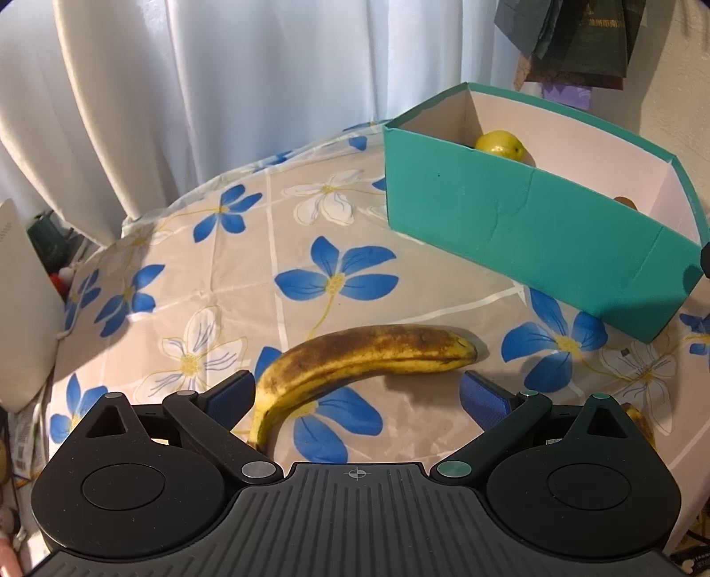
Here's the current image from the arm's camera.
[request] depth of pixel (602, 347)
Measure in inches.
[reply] about 9 inches
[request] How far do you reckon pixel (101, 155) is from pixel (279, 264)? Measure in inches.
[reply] about 13 inches
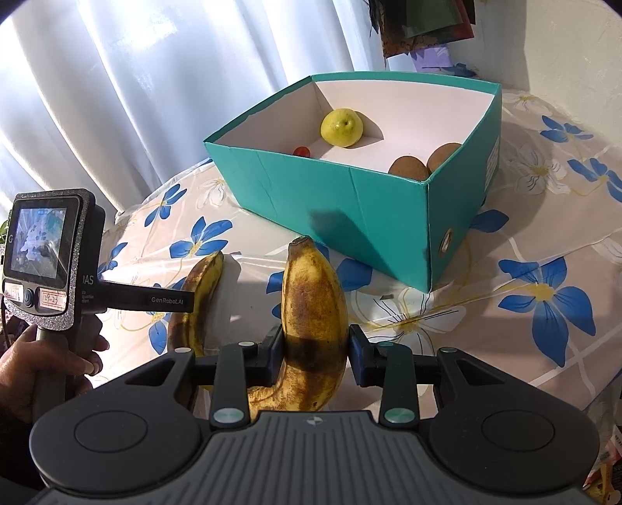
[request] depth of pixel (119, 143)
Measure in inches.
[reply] about 20 inches
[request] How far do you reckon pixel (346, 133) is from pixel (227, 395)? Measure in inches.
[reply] about 15 inches
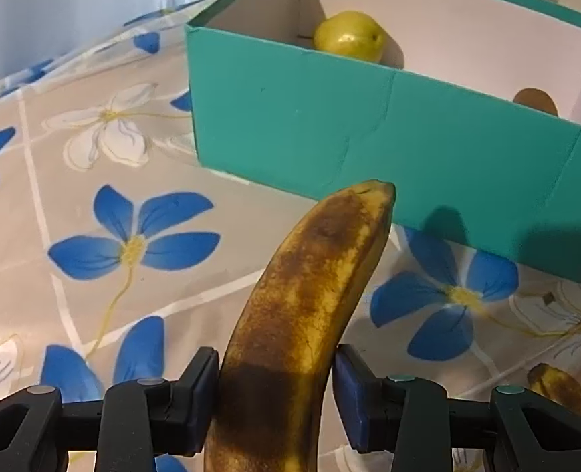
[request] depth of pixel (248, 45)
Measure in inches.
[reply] about 11 inches
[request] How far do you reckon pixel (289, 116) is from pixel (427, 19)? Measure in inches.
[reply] about 9 inches
